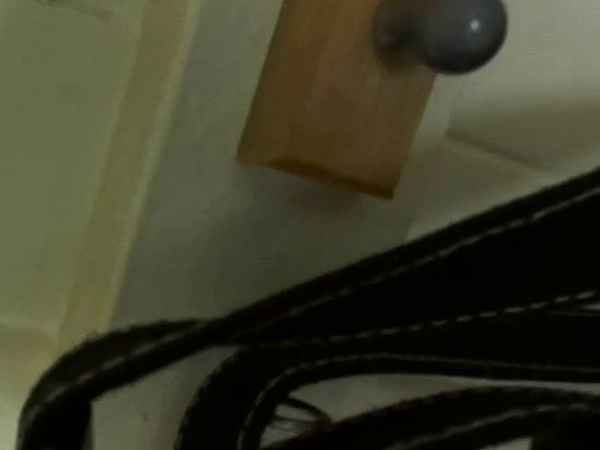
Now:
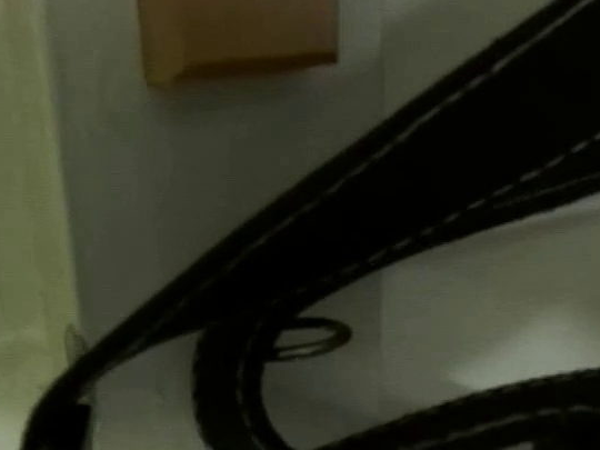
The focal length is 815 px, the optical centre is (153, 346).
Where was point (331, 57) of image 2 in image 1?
[388, 193]
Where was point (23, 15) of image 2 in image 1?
[160, 61]
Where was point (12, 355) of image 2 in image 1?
[23, 340]
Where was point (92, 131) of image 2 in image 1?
[179, 179]
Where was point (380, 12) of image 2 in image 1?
[430, 172]
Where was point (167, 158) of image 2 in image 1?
[227, 224]
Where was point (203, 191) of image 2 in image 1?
[244, 263]
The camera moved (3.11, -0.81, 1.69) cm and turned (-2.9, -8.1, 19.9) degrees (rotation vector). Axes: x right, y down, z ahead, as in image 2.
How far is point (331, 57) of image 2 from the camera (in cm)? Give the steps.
Match in image 1: (388, 193)
Lens distortion: small
Without the rotation = (388, 193) rotated by (2.9, 8.1, -19.9) degrees = (441, 46)
Parallax in x = 441 - 331 = 110 px
Pixels from centre = 441 - 153 = 288 px
Depth = (focal length * move right - pixels from centre * move ahead) / parallax = (815 * 3.11 - 288 * 1.69) / 110 = (2534.65 - 486.72) / 110 = 2047.93 / 110 = 18.6 cm
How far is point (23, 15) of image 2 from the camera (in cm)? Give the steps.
Match in image 1: (160, 61)
Lens distortion: small
Without the rotation = (160, 61) rotated by (2.9, 8.1, -19.9) degrees = (168, 9)
Parallax in x = 168 - 23 = 145 px
Pixels from centre = 168 - 153 = 15 px
Depth = (focal length * move right - pixels from centre * move ahead) / parallax = (815 * 3.11 - 15 * 1.69) / 145 = (2534.65 - 25.35) / 145 = 2509.3 / 145 = 17.3 cm
